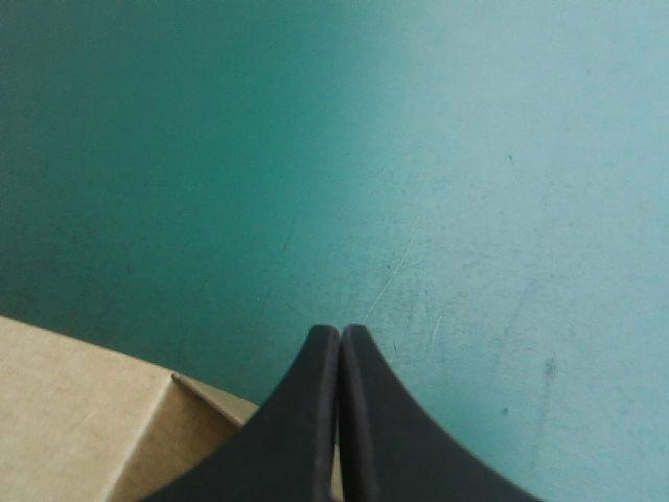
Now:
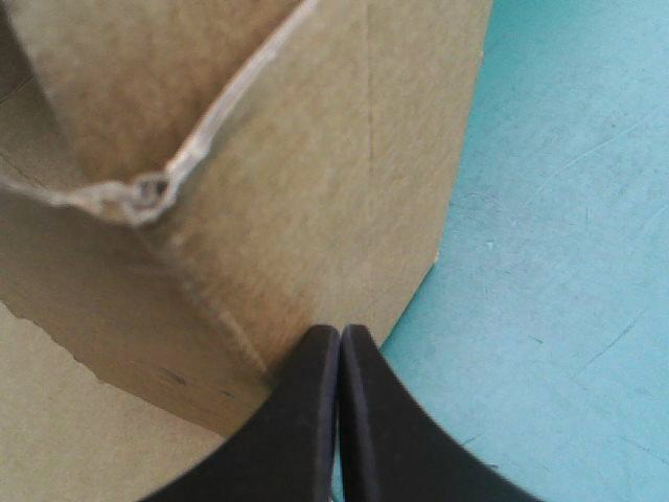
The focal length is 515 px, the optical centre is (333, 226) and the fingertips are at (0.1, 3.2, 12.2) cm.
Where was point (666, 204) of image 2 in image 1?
[440, 316]
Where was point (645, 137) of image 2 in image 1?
[411, 267]
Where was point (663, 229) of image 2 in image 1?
[443, 337]
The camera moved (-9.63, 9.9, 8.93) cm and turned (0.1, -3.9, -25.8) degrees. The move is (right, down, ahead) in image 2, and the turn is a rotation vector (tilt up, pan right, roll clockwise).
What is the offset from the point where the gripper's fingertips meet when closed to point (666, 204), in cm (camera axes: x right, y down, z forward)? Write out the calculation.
Match in image 1: (440, 316)
Lens distortion: small
Corrected for the turn = (440, 316) rotated by (-0.1, 3.9, 25.8) degrees = (425, 364)
Disparity in x = 425 − 666 = -241 px
Pixels from centre = 425 − 333 = 92 px
Depth = (focal length × move right − pixels from centre × move ahead) ÷ disparity = (515 × (-9.63) − 92 × 8.93) ÷ (-241) = (-4959.45 − 821.56) ÷ (-241) = -5781.01 ÷ (-241) = 24.0 cm
Right of the camera ≈ 15.3 cm
Down from the camera ≈ -1.0 cm
Offset = (right, down, depth) − fingertips = (15.3, -1.0, 24.0) − (0.1, 3.2, 12.2) = (15.2, -4.2, 11.8) cm
If I closed now, would that point be between the fingertips? no
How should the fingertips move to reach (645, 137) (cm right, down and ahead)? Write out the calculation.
Match in image 1: (411, 267)
Lens distortion: small
Corrected for the turn = (411, 267) rotated by (-0.1, 3.9, 25.8) degrees = (420, 306)
Disparity in x = 420 − 645 = -225 px
Pixels from centre = 420 − 333 = 87 px
Depth = (focal length × move right − pixels from centre × move ahead) ÷ disparity = (515 × (-9.63) − 87 × 8.93) ÷ (-225) = (-4959.45 − 776.91) ÷ (-225) = -5736.36 ÷ (-225) = 25.5 cm
Right of the camera = (x − centre x) × depth ÷ focal length = (645 − 333) × 25.5 ÷ 515 = 15.4 cm
Down from the camera = (y − centre y) × depth ÷ focal length = (137 − 226) × 25.5 ÷ 515 = -4.4 cm
Offset = (right, down, depth) − fingertips = (15.4, -4.4, 25.5) − (0.1, 3.2, 12.2) = (15.3, -7.6, 13.3) cm
If I closed now, would that point be between the fingertips? no
